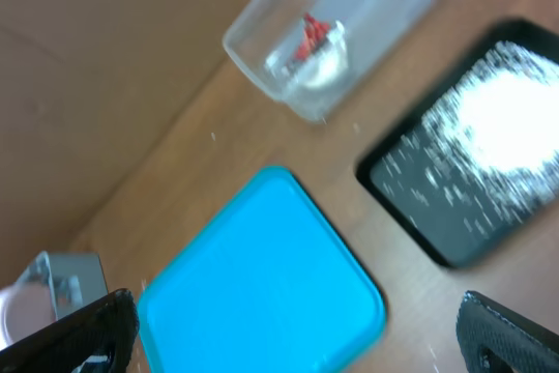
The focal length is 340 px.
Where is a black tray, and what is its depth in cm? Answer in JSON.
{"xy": [458, 224], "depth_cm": 40.5}
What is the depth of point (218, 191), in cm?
62.2
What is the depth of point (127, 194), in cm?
76.3
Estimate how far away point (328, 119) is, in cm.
53.8
